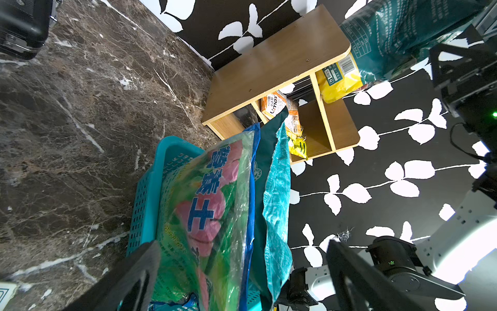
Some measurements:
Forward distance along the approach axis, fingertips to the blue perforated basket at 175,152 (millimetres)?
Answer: Still 174 millimetres.
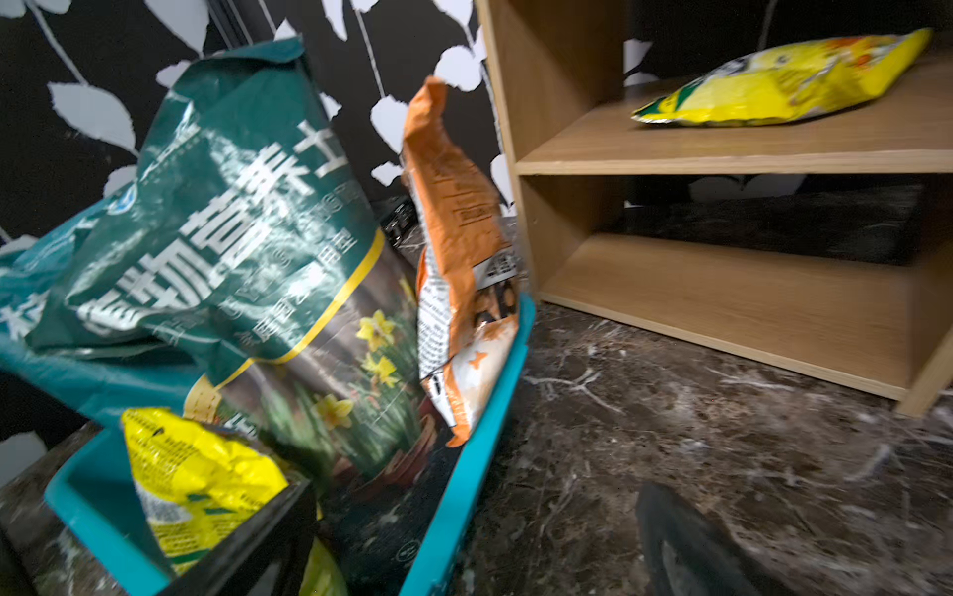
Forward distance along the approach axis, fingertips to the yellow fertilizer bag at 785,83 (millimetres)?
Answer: Still 204 millimetres.
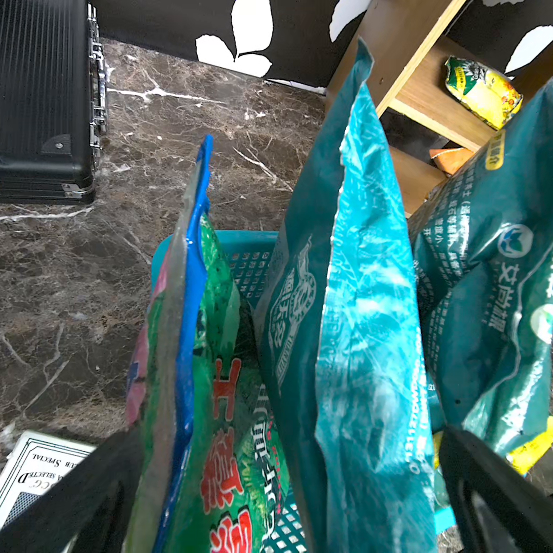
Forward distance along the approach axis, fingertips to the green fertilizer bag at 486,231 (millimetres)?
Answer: Still 110 millimetres.
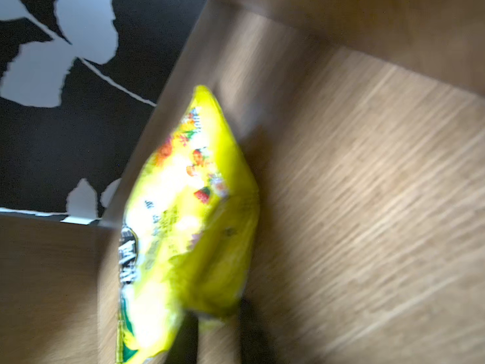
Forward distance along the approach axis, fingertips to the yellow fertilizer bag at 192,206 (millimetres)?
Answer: Still 41 millimetres.
